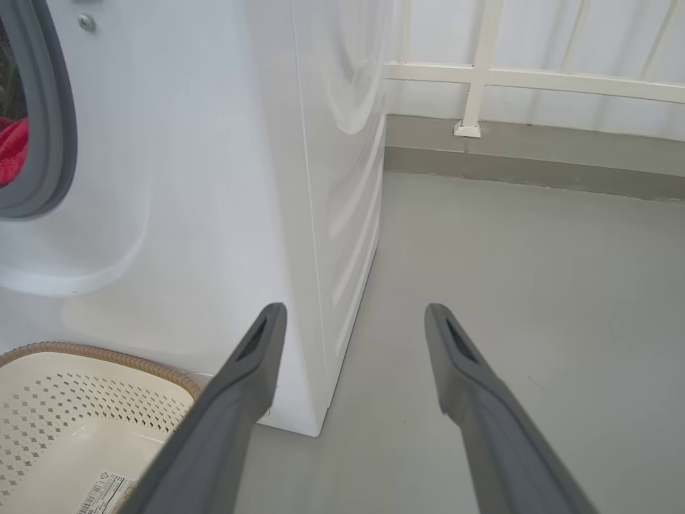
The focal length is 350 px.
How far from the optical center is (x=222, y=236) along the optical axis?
0.239 meters

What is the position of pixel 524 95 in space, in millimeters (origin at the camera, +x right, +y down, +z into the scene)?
(568, -504, 1111)

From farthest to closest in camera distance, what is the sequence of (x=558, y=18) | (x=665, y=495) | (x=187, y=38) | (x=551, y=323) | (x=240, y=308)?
(x=558, y=18)
(x=551, y=323)
(x=665, y=495)
(x=240, y=308)
(x=187, y=38)

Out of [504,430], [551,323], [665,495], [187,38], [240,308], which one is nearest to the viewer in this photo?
[504,430]

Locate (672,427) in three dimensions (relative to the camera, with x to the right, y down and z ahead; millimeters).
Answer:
(472, 241, 456)

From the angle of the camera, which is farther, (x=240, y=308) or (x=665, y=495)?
(x=665, y=495)

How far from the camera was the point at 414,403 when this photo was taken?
0.497 meters

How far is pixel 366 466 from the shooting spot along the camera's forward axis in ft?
1.413

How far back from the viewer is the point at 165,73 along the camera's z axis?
0.178m

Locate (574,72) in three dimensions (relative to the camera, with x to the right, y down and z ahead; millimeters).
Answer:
(644, -514, 983)

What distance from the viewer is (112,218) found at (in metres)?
0.282

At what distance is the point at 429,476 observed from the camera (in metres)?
0.419

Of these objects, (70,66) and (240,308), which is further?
(240,308)

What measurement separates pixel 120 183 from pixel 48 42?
0.293 feet

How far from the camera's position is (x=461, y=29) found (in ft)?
3.301

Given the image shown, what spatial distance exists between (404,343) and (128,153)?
1.566 feet

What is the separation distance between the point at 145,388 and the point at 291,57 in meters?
0.399

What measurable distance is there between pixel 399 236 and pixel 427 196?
0.674 feet

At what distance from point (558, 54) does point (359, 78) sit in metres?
0.932

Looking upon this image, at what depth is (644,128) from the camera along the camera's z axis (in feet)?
3.488

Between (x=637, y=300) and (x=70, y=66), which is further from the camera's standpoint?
(x=637, y=300)

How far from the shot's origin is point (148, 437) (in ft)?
1.516

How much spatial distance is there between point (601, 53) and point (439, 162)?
0.511m
